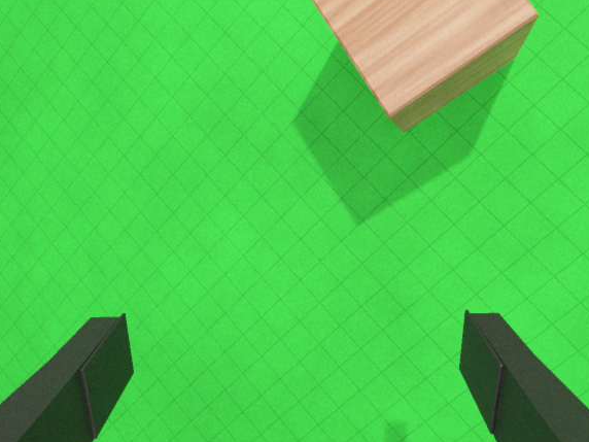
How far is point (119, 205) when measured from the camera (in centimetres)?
20.9

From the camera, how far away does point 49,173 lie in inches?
8.69

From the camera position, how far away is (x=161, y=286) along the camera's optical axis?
206 mm

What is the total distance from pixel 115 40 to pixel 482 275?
0.598ft

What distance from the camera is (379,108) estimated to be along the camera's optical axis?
168 mm

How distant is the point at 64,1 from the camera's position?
21.0cm

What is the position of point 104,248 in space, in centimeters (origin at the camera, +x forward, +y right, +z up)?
(21.4, -8.7, -1.3)

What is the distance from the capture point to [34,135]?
0.222 metres

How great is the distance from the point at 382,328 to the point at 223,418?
3.24 inches

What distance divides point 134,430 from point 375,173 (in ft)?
0.531

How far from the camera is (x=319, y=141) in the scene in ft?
0.578

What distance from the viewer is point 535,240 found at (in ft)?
0.506

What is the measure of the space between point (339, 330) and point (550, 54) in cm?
12.5

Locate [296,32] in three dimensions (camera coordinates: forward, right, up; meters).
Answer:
(0.175, 0.001, 0.074)
